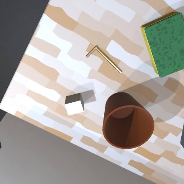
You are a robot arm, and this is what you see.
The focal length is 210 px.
The hex key at pixel (104, 56) lies at roughly 364 mm from the camera.
The direct distance between the hex key at pixel (104, 56) and the cup at pixel (126, 121) works out to 133 mm.
From the look of it, the sponge at pixel (168, 44) is 332 mm from the camera.
The distance from the camera to the block at pixel (74, 104) is 364 mm.
Taking depth into account, the sponge at pixel (168, 44) and the point at (143, 154) are 245 mm apart.
The distance from the camera to the point at (90, 65) is 373 mm.
Looking through the camera, the cup at pixel (126, 121) is about 401 mm away.
The segment joining the block at pixel (74, 104) and the point at (168, 58) has a length of 173 mm.
